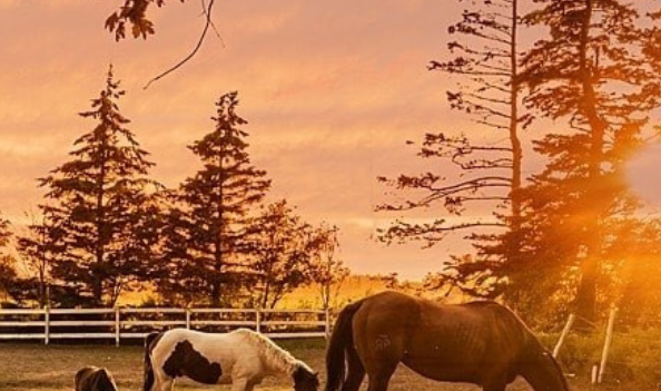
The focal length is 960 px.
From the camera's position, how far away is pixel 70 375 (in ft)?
77.7

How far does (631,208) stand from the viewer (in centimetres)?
3053

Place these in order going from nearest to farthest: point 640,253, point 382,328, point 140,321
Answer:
point 382,328 < point 640,253 < point 140,321

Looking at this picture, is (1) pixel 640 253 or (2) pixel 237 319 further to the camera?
(2) pixel 237 319

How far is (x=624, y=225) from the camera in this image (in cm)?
3042

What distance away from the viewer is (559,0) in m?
31.4

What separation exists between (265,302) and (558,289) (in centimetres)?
1778

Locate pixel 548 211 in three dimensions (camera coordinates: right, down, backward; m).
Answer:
(7.08, 0.51, -31.18)

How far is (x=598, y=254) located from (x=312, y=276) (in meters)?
18.6

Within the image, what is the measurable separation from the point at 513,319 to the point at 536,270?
2031cm

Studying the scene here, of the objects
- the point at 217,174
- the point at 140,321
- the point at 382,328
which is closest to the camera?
the point at 382,328

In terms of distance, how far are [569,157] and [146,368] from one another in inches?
807

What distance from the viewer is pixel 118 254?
142 ft

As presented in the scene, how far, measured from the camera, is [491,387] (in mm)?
10771

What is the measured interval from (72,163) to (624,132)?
25.1 m

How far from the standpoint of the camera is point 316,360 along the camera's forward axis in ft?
96.1

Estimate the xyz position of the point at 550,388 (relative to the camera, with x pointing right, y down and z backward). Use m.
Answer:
(2.50, 2.19, -10.90)

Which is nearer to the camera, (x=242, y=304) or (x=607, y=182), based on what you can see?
(x=607, y=182)

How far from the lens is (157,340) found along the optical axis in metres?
14.0

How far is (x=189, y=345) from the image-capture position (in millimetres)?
13706

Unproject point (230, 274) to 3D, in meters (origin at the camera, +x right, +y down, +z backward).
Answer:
(-4.52, 3.59, -43.69)

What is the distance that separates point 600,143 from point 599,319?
563 cm

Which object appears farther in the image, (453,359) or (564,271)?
(564,271)
